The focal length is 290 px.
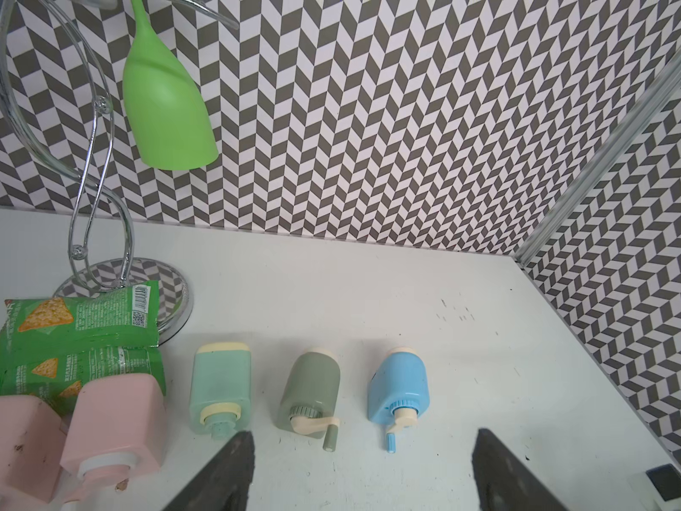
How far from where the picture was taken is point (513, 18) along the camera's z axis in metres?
0.450

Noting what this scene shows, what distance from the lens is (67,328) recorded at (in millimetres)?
288

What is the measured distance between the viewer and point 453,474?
0.344 m

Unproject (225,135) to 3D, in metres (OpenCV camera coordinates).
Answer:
(-0.178, -0.174, 0.469)

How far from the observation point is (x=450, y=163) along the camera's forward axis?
0.591 m

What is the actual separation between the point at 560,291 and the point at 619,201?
23.3 centimetres

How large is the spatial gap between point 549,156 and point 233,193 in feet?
2.208

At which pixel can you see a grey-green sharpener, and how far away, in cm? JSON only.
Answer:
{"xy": [310, 388], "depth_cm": 28.6}

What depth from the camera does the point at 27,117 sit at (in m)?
0.405

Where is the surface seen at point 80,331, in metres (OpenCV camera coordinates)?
(-0.258, 0.072, 0.289)

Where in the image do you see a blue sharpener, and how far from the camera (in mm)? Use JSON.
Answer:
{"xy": [400, 385], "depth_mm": 323}

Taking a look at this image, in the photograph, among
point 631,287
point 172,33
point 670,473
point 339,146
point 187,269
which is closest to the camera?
point 670,473

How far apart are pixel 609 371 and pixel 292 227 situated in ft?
2.515

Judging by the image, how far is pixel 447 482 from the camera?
336mm

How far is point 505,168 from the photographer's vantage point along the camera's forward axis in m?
0.634

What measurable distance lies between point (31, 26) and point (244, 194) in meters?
0.287

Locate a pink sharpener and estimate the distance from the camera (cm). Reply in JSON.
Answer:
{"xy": [114, 420], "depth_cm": 23.1}

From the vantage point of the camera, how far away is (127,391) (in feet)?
0.811

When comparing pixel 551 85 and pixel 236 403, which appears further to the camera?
pixel 551 85

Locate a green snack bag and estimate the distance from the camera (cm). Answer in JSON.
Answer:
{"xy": [84, 335], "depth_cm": 28.8}

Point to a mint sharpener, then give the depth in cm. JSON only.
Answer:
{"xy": [219, 388], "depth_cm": 26.8}

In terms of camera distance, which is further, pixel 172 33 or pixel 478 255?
pixel 478 255
